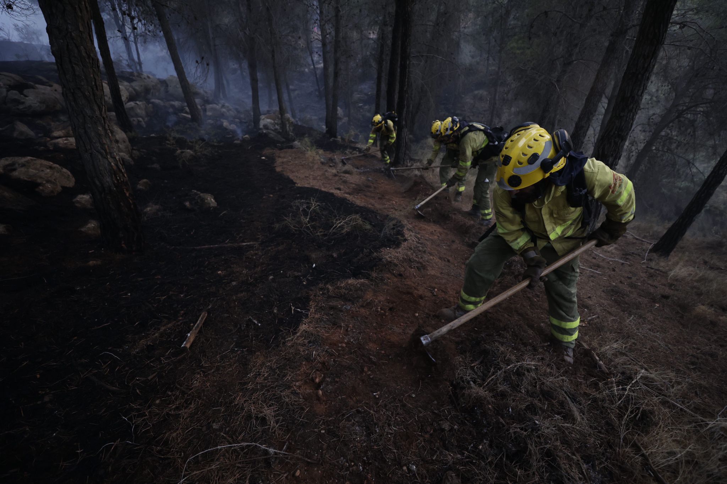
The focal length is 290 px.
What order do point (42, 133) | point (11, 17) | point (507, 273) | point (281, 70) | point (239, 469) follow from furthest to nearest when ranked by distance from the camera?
point (281, 70)
point (42, 133)
point (11, 17)
point (507, 273)
point (239, 469)

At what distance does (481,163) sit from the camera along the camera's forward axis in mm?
6180

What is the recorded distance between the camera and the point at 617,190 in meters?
2.47

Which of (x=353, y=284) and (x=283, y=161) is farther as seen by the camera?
(x=283, y=161)

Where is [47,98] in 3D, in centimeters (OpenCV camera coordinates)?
(-1053, -477, 962)

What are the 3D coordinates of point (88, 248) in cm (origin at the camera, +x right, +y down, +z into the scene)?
(-380, 9, 400)

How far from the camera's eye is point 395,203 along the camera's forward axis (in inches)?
282

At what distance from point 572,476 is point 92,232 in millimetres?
6213

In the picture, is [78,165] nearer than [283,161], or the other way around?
[78,165]

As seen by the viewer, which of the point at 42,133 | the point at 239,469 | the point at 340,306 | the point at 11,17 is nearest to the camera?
the point at 239,469

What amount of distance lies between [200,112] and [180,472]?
1812cm

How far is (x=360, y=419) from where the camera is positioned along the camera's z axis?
2268mm

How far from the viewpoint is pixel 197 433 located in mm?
2090

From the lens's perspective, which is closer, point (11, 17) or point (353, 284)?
point (353, 284)

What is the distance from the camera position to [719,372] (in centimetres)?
296

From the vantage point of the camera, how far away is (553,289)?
289 centimetres

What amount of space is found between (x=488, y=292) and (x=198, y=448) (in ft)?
11.8

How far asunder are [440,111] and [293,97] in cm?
2013

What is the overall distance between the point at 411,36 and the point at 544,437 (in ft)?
31.4

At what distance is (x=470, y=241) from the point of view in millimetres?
5578

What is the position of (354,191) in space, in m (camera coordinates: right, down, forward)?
(-0.23, -1.34, 7.70)

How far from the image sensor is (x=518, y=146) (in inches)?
95.9

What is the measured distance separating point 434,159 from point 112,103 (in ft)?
36.4
